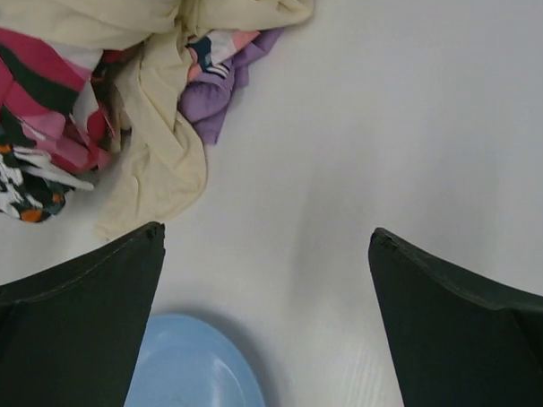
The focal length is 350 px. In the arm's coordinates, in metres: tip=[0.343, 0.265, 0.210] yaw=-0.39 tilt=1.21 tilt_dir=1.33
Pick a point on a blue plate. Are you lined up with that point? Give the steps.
Blue plate: at (185, 367)
Going straight down, the gripper lands at: (342, 270)
Gap right in the image: about -0.158 m
Gap up in the image: about -0.090 m
Image right, in the arm's axes = (cos(yaw), sin(yaw)) = (cos(-0.39), sin(-0.39)) = (0.925, -0.380)
Image up, in the arm's axes = (-sin(yaw), cos(yaw)) = (0.380, 0.925)
Move = gap right * image right + gap up * image up = -0.158 * (0.925, -0.380) + (-0.090) * (0.380, 0.925) = (-0.180, -0.023) m
Target = tip + move = (0.343, 0.265) + (-0.180, -0.023) = (0.163, 0.242) m
Distance to move = sqrt((-0.180)^2 + (-0.023)^2) = 0.181 m
Lined up (within 0.02 m)? 0.181 >= 0.02, so no
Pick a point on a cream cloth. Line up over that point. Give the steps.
Cream cloth: at (153, 156)
Going straight down, the gripper lands at: (342, 270)
Gap right in the image: about -0.213 m
Gap up in the image: about 0.136 m
Image right, in the arm's axes = (cos(yaw), sin(yaw)) = (cos(-0.39), sin(-0.39)) = (0.925, -0.380)
Image up, in the arm's axes = (-sin(yaw), cos(yaw)) = (0.380, 0.925)
Move = gap right * image right + gap up * image up = -0.213 * (0.925, -0.380) + 0.136 * (0.380, 0.925) = (-0.145, 0.207) m
Target = tip + move = (0.343, 0.265) + (-0.145, 0.207) = (0.198, 0.472) m
Distance to move = sqrt((-0.145)^2 + 0.207^2) = 0.253 m
Lined up before the move (within 0.02 m)? 0.253 >= 0.02, so no
